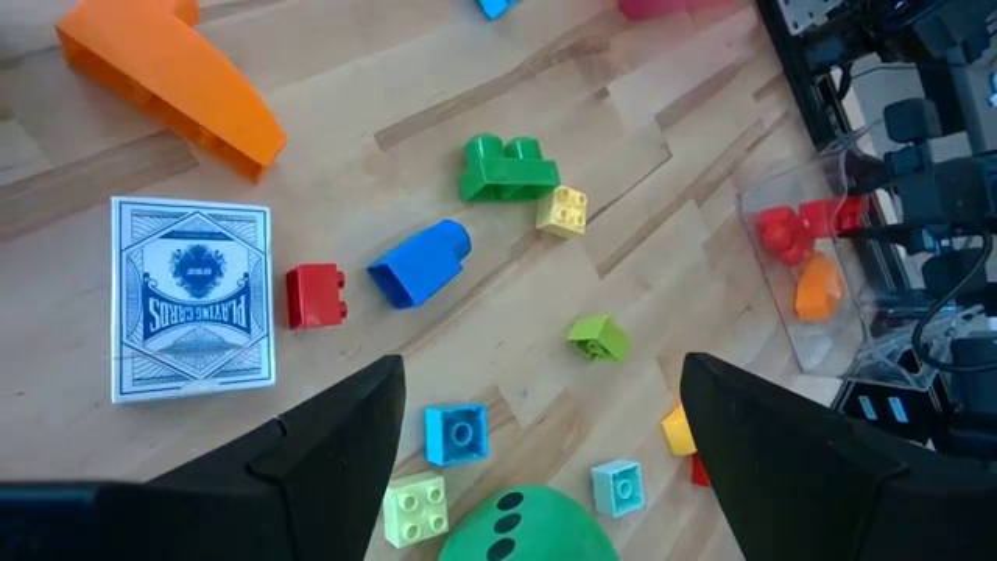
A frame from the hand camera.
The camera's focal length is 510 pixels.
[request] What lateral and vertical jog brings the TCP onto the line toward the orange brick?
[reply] 0.161 m left / 0.066 m up
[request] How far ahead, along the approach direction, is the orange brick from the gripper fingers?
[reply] ~0.150 m
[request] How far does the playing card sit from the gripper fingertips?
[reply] ~0.199 m
